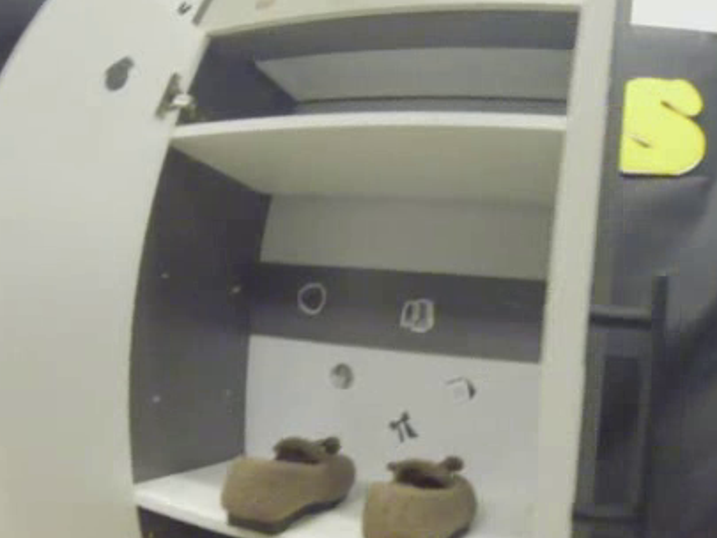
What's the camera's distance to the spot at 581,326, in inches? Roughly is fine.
8 in
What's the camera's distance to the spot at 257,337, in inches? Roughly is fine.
34 in
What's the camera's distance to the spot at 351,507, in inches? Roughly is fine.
24 in
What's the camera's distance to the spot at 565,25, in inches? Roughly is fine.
22 in
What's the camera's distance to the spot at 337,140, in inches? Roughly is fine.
24 in
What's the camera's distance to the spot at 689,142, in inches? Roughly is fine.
38 in
